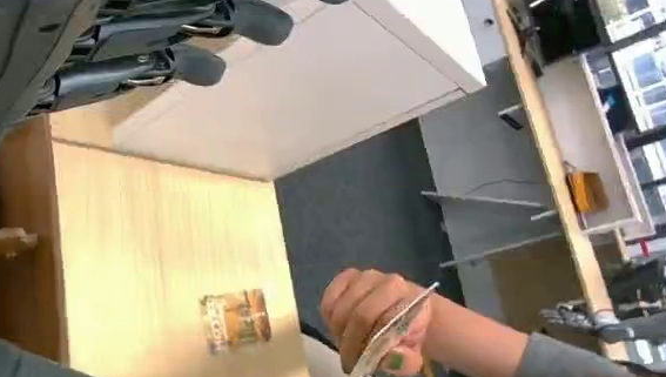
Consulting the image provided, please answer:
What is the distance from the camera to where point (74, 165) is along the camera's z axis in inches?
14.55

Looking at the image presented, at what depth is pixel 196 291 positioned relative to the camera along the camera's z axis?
43.4cm

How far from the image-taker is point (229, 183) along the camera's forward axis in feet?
1.74

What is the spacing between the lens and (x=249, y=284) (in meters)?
0.50

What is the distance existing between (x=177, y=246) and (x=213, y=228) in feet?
0.18

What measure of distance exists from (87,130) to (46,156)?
183 millimetres

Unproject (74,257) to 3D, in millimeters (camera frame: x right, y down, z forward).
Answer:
(-183, 49, 343)

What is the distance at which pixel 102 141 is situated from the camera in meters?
0.39

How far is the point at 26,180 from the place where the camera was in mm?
213

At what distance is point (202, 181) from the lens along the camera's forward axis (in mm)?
492

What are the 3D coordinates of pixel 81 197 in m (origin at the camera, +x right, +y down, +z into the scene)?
(-0.188, 0.007, 0.365)

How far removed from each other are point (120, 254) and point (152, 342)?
0.238 feet

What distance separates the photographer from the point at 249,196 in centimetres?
55.5

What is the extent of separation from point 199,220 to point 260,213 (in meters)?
0.10

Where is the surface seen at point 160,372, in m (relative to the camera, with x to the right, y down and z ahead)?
(-0.134, 0.142, 0.371)

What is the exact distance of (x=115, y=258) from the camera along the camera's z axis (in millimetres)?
372
